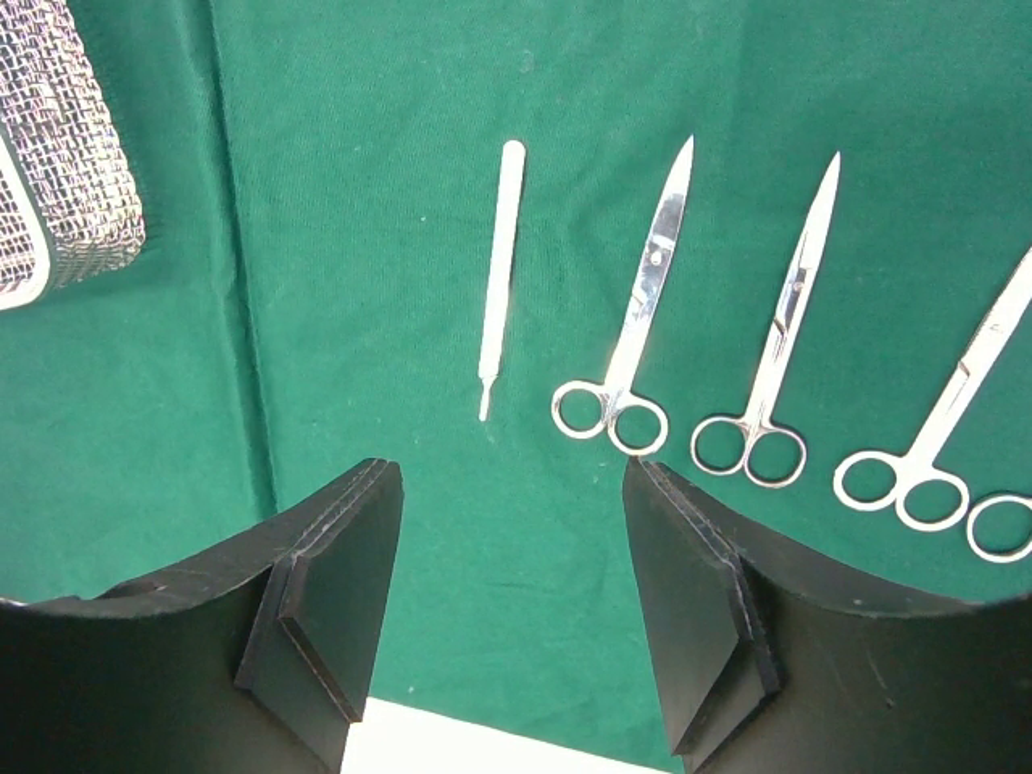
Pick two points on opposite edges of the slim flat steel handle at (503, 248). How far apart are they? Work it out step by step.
Physical size ≈ 12.4 cm
Opposite edges: (484, 420), (515, 141)
Size in pixels = √((515 − 484)² + (420 − 141)²) = 281 px
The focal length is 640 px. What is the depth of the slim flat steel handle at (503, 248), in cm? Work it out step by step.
Distance from the camera = focal length × physical size ÷ size in pixels = 640 × 12.4 ÷ 281 = 28.2 cm
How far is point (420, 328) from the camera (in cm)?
29.2
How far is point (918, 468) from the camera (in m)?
0.26
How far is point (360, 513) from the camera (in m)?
0.11
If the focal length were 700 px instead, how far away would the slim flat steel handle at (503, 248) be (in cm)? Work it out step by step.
Distance from the camera = focal length × physical size ÷ size in pixels = 700 × 12.4 ÷ 281 = 30.9 cm
